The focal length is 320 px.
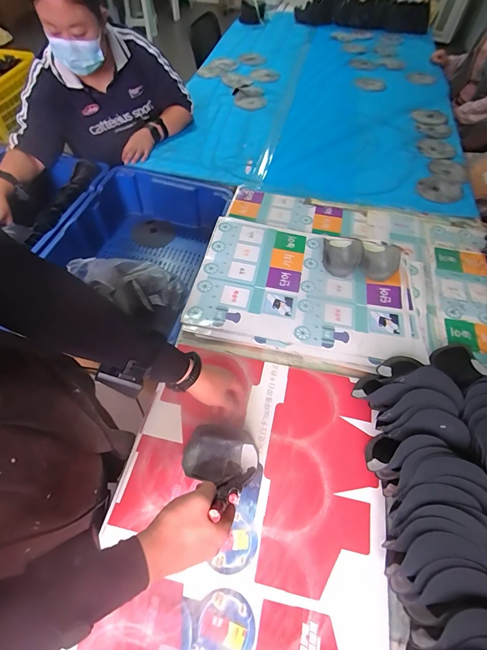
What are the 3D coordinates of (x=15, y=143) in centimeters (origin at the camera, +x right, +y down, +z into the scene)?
(-76.8, -61.2, 111.2)

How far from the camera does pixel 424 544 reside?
480mm

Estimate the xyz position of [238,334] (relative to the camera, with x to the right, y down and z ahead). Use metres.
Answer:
(-0.012, 0.022, 0.755)

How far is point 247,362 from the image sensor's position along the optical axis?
2.364 feet

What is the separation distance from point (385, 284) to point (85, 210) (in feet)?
3.077

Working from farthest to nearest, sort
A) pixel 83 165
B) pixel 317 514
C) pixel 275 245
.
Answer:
1. pixel 83 165
2. pixel 275 245
3. pixel 317 514

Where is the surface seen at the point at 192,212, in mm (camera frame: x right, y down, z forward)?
(-186, -407, 1185)

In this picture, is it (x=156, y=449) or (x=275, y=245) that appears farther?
(x=275, y=245)

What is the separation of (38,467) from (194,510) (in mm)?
181

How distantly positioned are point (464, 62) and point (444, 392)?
7.785 ft

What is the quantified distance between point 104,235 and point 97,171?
0.233 metres

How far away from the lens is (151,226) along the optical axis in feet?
3.969

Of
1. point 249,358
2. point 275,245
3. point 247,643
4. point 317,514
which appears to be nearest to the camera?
point 247,643

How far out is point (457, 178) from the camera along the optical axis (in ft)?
3.966

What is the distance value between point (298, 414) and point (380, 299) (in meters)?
0.392

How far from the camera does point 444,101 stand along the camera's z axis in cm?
179.7

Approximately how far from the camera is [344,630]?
47.4 cm

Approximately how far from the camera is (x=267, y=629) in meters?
0.474

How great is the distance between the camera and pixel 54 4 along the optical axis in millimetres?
896

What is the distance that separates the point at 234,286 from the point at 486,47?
2260 millimetres

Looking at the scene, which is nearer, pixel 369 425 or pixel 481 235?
pixel 369 425

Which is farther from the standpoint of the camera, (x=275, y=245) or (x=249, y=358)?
(x=275, y=245)

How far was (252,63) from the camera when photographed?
5.832ft
